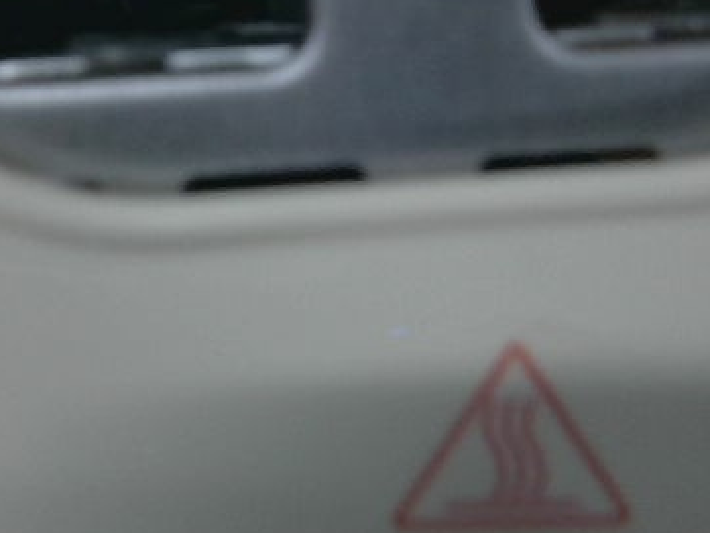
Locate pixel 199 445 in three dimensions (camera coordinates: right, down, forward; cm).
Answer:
(-1.0, 1.2, 6.1)

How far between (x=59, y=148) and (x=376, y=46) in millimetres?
22

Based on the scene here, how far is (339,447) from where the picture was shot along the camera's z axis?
0.202 ft

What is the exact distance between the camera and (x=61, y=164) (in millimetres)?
61

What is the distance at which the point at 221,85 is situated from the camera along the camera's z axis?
0.060 metres

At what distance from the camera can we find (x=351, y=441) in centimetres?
6.1

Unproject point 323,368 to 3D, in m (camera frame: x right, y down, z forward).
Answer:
(-0.002, 0.007, 0.061)

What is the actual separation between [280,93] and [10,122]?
18mm

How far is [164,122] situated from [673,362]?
38 millimetres

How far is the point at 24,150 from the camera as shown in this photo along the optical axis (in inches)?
2.39

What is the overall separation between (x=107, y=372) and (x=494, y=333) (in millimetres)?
26

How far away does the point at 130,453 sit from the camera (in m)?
0.061

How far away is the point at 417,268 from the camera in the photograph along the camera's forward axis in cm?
6.1

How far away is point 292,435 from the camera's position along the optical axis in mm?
61

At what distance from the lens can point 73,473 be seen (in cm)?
6.2

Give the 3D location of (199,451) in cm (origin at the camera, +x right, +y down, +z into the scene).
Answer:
(-1.0, 1.2, 6.1)
